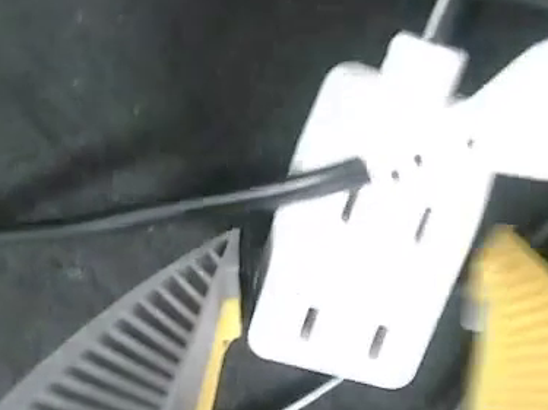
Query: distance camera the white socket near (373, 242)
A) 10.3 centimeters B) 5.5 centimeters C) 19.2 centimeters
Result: A)
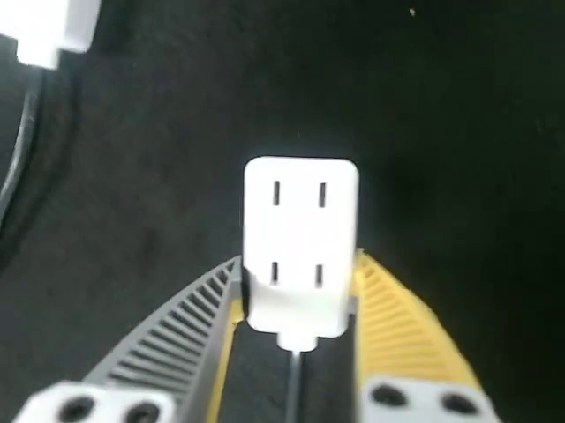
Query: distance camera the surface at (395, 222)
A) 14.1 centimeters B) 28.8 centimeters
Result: A)
